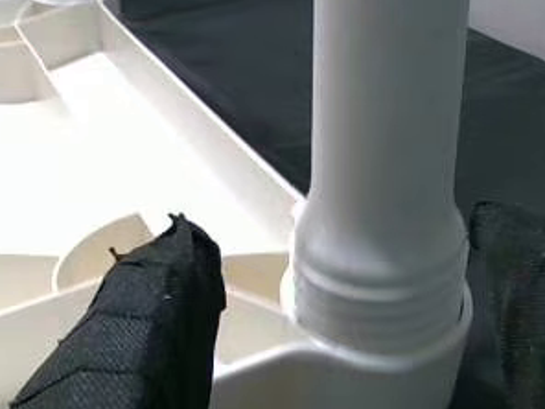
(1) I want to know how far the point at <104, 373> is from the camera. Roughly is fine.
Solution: 7 cm.
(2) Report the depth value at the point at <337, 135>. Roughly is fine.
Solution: Its depth is about 18 cm.
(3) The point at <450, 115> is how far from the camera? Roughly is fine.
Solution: Estimated at 17 cm.
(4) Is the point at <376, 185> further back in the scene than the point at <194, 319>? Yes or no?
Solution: yes
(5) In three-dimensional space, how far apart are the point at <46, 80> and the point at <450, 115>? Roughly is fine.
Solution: The distance is about 27 cm.
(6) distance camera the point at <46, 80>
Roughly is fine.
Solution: 39 cm.
